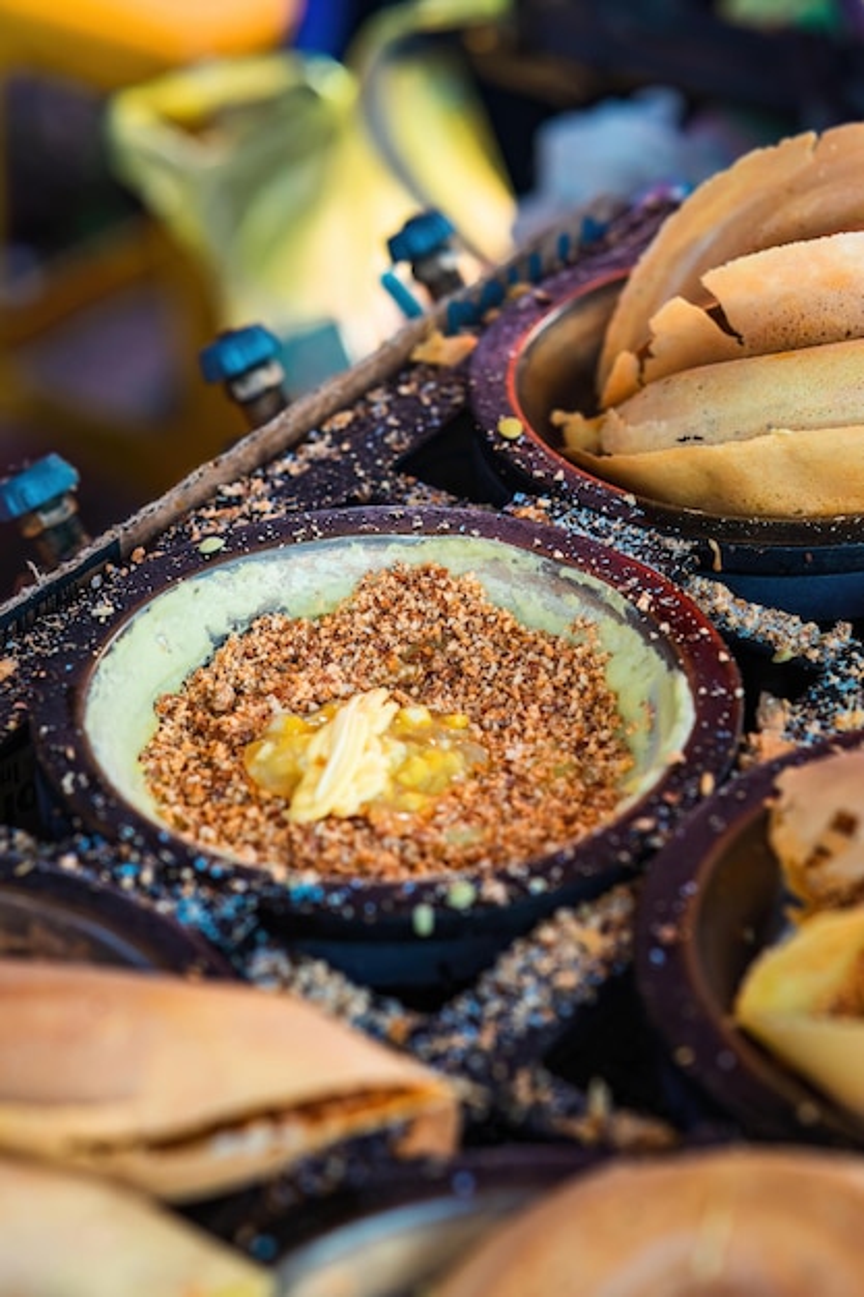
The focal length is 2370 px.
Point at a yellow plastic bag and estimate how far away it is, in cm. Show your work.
Position in the image: (299, 189)
Endpoints: (108, 131), (506, 251)
Span in pixels = sqrt((506 - 108)**2 + (251 - 131)**2) = 416 px
Actual span ~ 22.0 cm
Distance from the camera = focal length * actual span / span in pixels = 2370 * 22.0 / 416 = 125.3 cm
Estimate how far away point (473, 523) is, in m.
0.68
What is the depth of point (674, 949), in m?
0.54
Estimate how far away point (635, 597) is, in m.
0.65
